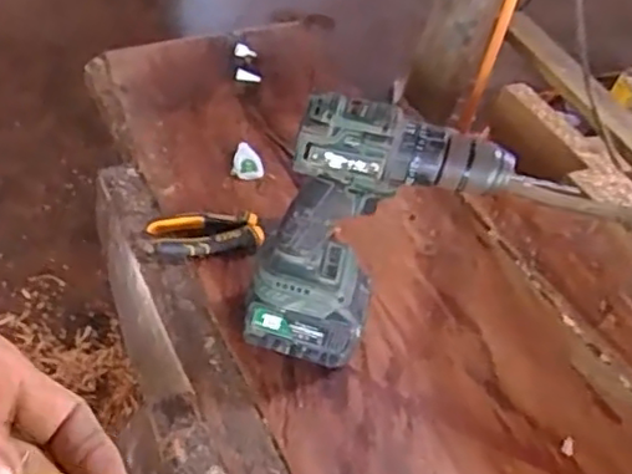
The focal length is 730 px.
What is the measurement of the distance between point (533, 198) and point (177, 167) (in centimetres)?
39.9

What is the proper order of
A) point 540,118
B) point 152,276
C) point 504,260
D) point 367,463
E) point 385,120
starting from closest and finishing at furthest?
point 385,120
point 367,463
point 152,276
point 504,260
point 540,118

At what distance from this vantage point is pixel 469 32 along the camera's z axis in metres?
1.10

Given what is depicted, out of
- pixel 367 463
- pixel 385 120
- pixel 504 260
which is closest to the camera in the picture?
pixel 385 120

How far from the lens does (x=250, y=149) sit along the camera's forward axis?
900 mm

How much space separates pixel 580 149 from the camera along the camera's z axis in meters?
1.04

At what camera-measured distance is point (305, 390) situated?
2.289 feet

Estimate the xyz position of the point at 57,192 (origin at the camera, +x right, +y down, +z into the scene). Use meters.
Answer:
(-0.686, -0.120, 1.840)

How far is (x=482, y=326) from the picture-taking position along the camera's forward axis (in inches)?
31.72

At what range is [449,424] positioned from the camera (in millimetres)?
712

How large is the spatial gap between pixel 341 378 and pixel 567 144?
0.52 metres

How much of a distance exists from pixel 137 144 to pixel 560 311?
0.52m

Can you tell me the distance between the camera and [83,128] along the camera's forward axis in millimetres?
2086

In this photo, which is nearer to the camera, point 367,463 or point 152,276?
point 367,463

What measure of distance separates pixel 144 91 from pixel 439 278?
1.508 ft

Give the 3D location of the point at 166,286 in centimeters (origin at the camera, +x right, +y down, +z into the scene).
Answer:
(-15.9, 5.2, 74.9)

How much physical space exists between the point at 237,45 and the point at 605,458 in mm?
698

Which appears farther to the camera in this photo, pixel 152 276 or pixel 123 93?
pixel 123 93

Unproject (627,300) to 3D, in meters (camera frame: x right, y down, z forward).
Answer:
(0.282, 0.061, 0.764)

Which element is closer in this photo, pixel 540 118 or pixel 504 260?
pixel 504 260

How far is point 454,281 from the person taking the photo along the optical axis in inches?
33.01

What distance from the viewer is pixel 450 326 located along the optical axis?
2.595 feet

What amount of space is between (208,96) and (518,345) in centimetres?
50.9
